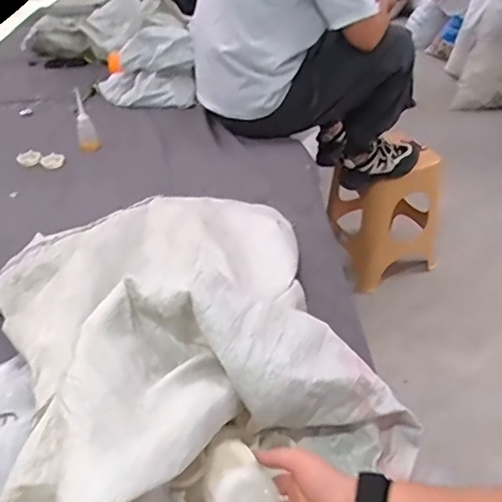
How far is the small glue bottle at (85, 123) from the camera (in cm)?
138.6
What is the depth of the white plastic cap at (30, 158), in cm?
134.2
